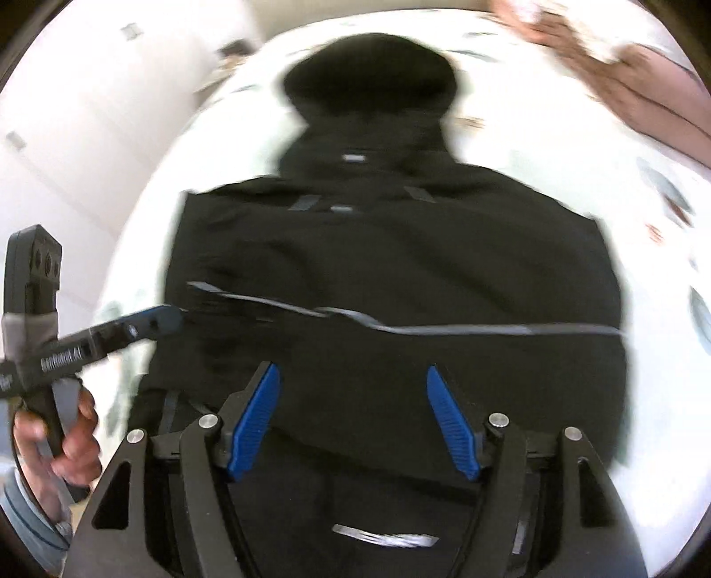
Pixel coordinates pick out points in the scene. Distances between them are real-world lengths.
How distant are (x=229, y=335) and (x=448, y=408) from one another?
0.735 ft

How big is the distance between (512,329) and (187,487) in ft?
0.719

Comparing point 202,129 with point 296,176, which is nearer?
point 296,176

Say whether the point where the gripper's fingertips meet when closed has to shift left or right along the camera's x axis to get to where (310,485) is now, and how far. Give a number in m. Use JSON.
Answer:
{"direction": "left", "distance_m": 0.036}

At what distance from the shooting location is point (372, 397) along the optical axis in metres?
0.199

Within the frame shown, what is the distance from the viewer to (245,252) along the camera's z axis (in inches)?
10.87

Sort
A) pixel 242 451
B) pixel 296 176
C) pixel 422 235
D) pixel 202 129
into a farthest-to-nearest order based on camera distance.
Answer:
pixel 202 129 → pixel 296 176 → pixel 422 235 → pixel 242 451

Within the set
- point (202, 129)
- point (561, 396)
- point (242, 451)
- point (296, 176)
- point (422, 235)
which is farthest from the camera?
point (202, 129)

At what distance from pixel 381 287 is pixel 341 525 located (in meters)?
0.204

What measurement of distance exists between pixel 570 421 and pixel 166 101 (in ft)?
6.081

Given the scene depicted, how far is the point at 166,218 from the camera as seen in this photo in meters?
0.400

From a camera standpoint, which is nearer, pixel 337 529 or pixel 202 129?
pixel 337 529

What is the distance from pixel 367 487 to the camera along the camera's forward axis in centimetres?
17.1

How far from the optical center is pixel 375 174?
27.3 cm

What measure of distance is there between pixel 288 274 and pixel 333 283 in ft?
0.152

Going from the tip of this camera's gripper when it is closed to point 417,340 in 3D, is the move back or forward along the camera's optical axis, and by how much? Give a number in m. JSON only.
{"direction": "forward", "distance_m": 0.078}

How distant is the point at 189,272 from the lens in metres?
0.282

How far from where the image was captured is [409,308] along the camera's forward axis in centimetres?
21.9

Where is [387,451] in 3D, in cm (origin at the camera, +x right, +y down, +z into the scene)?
(2.4, 11.5, 17.9)

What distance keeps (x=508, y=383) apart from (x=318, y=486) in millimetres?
168

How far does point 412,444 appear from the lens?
0.580 feet

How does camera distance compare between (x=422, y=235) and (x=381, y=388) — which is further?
(x=422, y=235)

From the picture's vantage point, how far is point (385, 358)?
208 millimetres

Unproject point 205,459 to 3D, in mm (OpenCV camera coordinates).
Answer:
(-40, 43, 55)

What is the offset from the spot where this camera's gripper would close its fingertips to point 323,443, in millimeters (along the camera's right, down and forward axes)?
(-25, 79, 64)

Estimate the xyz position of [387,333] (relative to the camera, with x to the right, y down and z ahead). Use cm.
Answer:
(2.6, 2.9, 21.5)

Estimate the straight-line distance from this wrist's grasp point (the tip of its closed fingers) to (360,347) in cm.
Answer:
8.7
